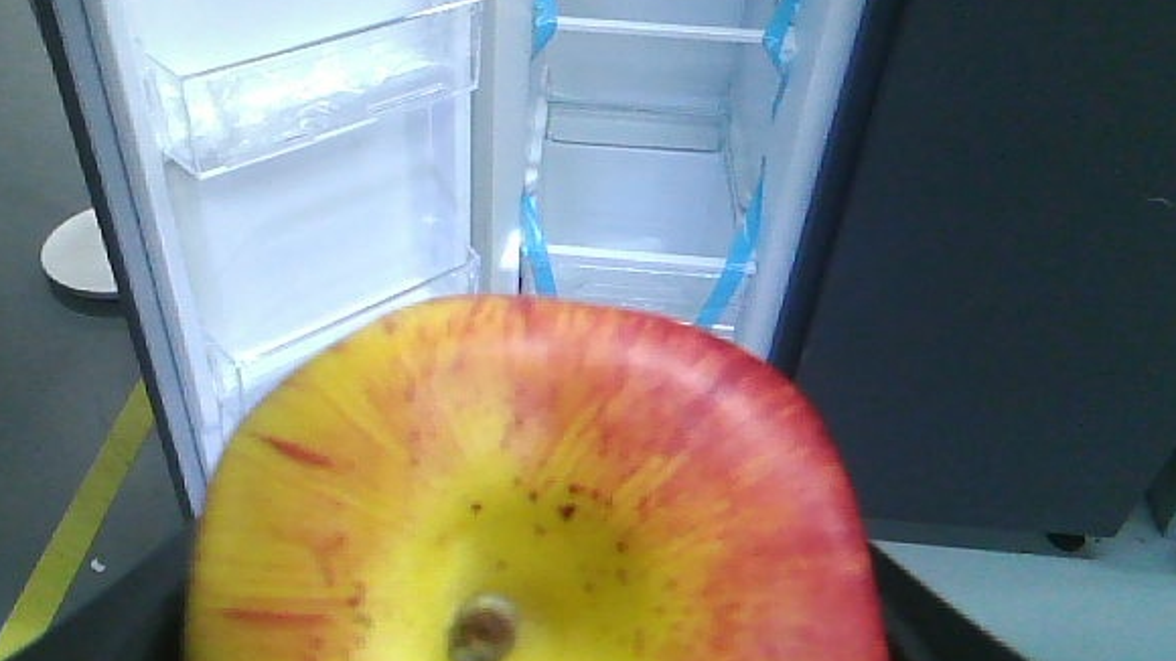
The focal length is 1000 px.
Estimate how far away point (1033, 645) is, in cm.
127.7
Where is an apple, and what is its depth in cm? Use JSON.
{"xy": [534, 582], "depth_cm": 9.0}
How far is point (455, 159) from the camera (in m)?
1.00
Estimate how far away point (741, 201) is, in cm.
136.5
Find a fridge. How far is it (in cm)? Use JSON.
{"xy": [361, 94], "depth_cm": 82.9}
